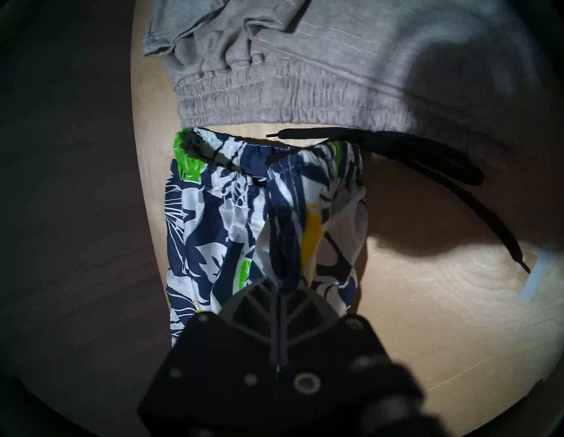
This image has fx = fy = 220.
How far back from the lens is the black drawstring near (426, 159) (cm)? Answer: The z-distance from the camera to the black drawstring near (426, 159) is 11.6 cm.
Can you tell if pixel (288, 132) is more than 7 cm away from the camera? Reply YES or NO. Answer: YES.
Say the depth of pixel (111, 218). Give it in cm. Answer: Pixel (111, 218) lies at roughly 76.6 cm from the camera.
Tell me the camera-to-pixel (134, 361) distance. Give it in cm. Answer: From where the picture was taken, pixel (134, 361) is about 95.7 cm away.
